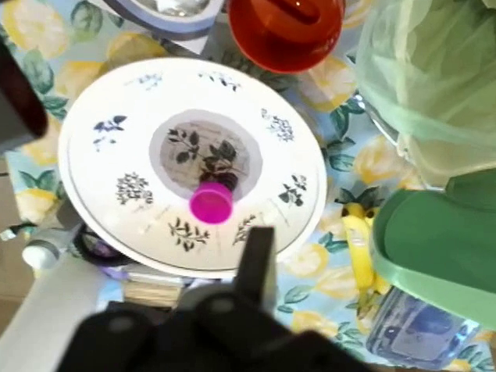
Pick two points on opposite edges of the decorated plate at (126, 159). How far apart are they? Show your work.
Real size ≈ 33.7 cm
Edges: (69, 118), (319, 218)
Size in pixels = sqrt((319 - 69)^2 + (218 - 118)^2) = 269 px
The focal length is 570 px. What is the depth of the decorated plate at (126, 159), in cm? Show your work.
Distance = focal length * real size / size in pixels = 570 * 33.7 / 269 = 71.4 cm
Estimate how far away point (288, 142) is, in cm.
73.2
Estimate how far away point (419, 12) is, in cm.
44.1
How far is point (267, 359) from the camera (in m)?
0.092
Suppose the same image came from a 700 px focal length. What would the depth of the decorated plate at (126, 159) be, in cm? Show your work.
Distance = focal length * real size / size in pixels = 700 * 33.7 / 269 = 87.7 cm
